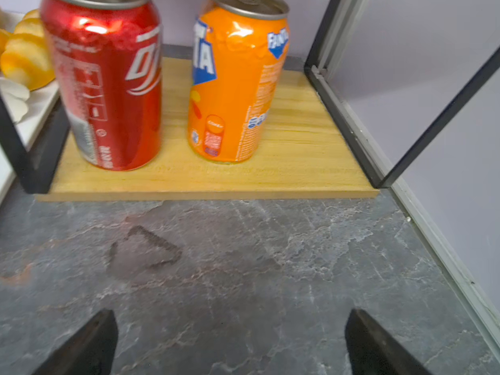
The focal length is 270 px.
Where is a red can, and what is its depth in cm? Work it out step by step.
Pixel: (109, 73)
Endpoints: (56, 77), (161, 50)
Size in the image = sqrt((161 - 56)^2 + (77 - 50)^2) = 108 px
Physical size ≈ 6.2 cm
Depth = focal length * physical size / size in the image = 270 * 6.2 / 108 = 15.5 cm
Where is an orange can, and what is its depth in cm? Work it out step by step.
Pixel: (238, 77)
Endpoints: (192, 70), (279, 76)
Size in the image = sqrt((279 - 192)^2 + (76 - 70)^2) = 87 px
Physical size ≈ 6.0 cm
Depth = focal length * physical size / size in the image = 270 * 6.0 / 87 = 18.6 cm
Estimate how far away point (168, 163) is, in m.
0.227
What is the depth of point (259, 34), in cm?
15.9
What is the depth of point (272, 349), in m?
0.164
